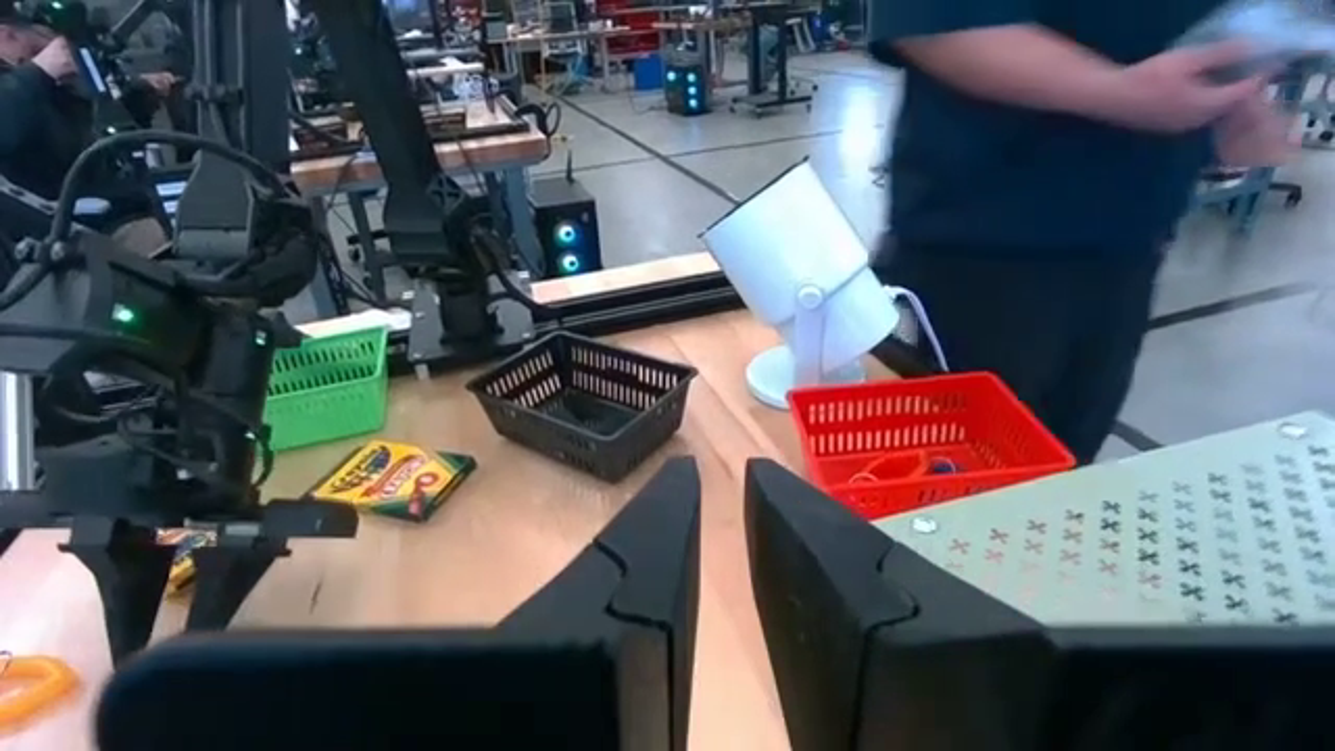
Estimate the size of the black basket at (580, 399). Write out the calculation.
Physical size ≈ 16.6 cm
Opposite edges: (479, 376), (674, 431)
Size in the image = √((674 − 479)² + (431 − 376)²) = 203 px
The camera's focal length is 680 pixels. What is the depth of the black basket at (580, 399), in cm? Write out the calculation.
Depth = focal length × physical size / size in the image = 680 × 16.6 / 203 = 55.6 cm
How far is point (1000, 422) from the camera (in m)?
0.47
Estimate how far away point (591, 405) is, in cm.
59.6
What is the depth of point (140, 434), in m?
0.36
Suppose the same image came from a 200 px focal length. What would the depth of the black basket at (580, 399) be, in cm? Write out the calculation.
Depth = focal length × physical size / size in the image = 200 × 16.6 / 203 = 16.4 cm
